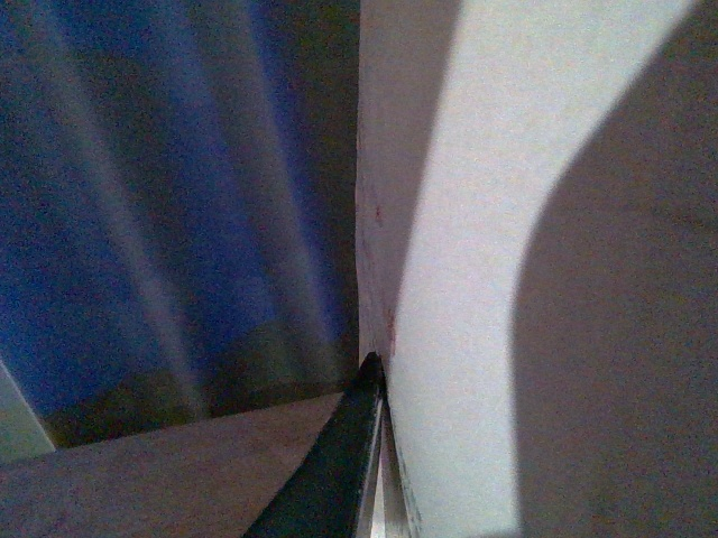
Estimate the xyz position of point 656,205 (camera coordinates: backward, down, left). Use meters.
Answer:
(-0.041, -0.006, -0.028)

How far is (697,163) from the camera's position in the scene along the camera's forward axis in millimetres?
38

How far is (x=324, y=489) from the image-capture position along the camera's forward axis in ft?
0.21

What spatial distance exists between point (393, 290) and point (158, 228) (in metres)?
0.35

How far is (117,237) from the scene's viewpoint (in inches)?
15.24

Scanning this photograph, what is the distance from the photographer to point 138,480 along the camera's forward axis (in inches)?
12.59

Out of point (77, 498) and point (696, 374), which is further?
point (77, 498)

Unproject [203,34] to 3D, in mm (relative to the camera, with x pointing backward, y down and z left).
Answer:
(-336, -183, 117)

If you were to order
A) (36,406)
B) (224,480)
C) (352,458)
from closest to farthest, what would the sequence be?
(352,458)
(224,480)
(36,406)

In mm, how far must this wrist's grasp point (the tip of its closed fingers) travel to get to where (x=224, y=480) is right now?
255

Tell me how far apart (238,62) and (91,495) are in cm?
33.6

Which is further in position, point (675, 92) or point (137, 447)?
point (137, 447)

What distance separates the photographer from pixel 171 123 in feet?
1.18

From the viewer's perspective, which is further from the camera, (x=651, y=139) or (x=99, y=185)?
(x=99, y=185)

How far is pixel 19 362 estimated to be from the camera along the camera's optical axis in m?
0.43

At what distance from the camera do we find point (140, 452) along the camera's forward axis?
1.143 feet

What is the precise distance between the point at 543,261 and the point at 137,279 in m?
0.42

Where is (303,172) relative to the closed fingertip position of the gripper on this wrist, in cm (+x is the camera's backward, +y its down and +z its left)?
(-27.5, -10.8, 5.5)

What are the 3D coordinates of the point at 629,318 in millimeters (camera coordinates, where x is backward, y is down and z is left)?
(-44, 4, -27)

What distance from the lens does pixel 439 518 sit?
0.247 ft

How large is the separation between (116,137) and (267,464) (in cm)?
27.9

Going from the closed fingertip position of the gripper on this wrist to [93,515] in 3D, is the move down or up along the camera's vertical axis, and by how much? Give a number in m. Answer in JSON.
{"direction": "down", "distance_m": 0.139}

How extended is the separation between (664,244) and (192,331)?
43.3 centimetres

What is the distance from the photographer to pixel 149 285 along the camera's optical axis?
40.6cm

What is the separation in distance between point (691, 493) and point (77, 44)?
41.9 cm

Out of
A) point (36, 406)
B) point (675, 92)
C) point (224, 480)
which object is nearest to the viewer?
point (675, 92)

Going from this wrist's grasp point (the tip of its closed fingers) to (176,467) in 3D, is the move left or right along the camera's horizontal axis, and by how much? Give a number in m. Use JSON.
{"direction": "left", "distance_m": 0.142}
